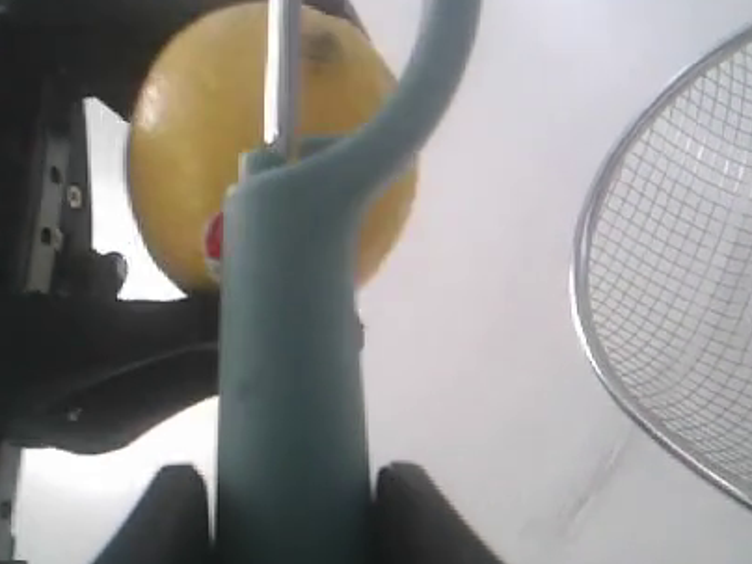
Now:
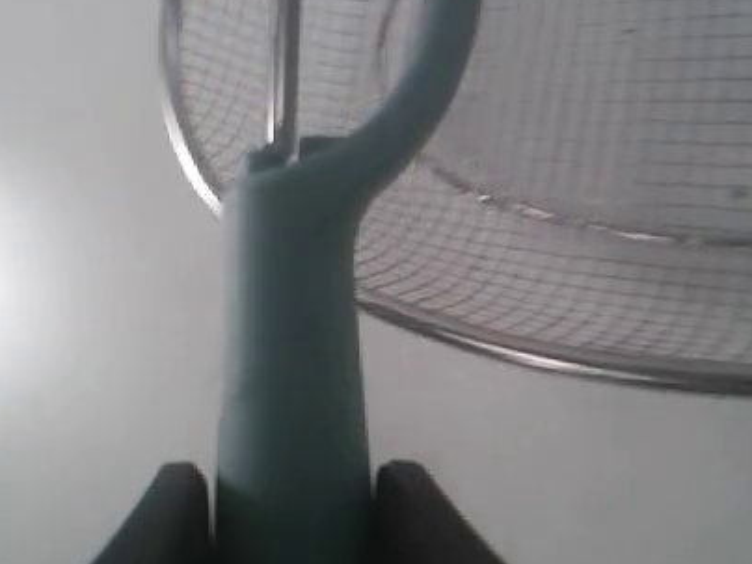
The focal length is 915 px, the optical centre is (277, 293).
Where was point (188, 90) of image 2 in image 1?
[592, 278]
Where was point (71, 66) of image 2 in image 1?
[447, 223]
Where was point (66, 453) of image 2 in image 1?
hidden
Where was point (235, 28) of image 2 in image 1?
[637, 235]
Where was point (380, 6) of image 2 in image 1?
out of view
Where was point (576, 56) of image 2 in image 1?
out of view
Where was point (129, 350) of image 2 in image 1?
[459, 475]
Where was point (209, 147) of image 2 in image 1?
[603, 329]
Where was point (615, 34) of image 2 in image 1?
out of view
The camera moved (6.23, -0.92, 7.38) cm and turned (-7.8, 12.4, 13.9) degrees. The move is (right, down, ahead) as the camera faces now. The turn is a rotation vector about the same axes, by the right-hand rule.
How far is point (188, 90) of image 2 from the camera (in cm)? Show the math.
Same point in image 1: (592, 278)
Lens distortion: small
With the camera's turn undone = (592, 278) rotated by (7.8, -12.4, -13.9) degrees = (361, 107)
Shift in x = 361 - 188 = 173 px
Pixels from centre = 361 - 277 = 84 px
Depth = (focal length * move right - pixels from centre * move ahead) / shift = (915 * 6.23 - 84 * 7.38) / 173 = (5700.45 - 619.92) / 173 = 5080.53 / 173 = 29.4 cm
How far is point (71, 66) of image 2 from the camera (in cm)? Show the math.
Same point in image 1: (447, 223)
Lens distortion: small
With the camera's turn undone = (447, 223) rotated by (7.8, -12.4, -13.9) degrees = (213, 83)
Shift in x = 213 - 71 = 142 px
Pixels from centre = 213 - 277 = -64 px
Depth = (focal length * move right - pixels from centre * move ahead) / shift = (915 * 6.23 - (-64) * 7.38) / 142 = (5700.45 - (-472.32)) / 142 = 6172.77 / 142 = 43.5 cm
